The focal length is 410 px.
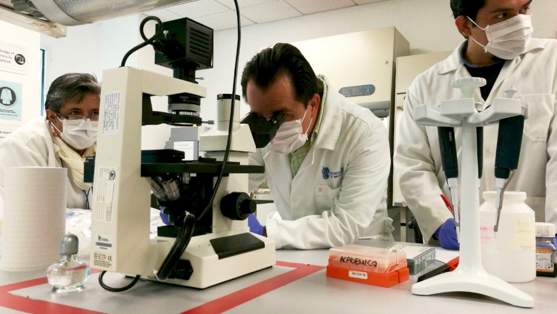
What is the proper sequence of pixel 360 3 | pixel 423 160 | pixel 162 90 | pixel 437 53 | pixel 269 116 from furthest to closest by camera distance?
pixel 360 3 > pixel 437 53 > pixel 423 160 > pixel 269 116 > pixel 162 90

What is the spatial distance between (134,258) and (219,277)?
0.16 metres

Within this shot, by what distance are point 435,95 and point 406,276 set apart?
0.98 m

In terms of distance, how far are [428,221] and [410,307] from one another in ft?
2.60

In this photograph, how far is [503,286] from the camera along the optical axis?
0.66 meters

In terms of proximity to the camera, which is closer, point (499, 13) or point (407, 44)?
point (499, 13)

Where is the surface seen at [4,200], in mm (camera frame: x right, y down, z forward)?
(-573, 91, 854)

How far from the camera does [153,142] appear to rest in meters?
4.34

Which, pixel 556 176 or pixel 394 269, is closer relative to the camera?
pixel 394 269

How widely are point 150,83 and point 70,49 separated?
165 inches

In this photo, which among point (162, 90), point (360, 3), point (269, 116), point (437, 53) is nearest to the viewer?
point (162, 90)

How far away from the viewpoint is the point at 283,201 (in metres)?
1.65

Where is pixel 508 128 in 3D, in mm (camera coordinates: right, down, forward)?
(371, -47, 660)

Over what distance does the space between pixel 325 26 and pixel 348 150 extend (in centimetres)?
289

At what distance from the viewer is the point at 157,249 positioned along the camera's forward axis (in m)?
0.76

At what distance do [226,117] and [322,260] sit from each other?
445 millimetres

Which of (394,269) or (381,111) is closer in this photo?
(394,269)

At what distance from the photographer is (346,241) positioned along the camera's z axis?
48.8 inches

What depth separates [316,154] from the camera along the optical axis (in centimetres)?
151

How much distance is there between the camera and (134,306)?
0.64m

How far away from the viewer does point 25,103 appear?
103 inches

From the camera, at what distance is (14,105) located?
257 centimetres

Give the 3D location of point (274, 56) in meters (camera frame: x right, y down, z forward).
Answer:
(-0.01, -0.35, 1.41)
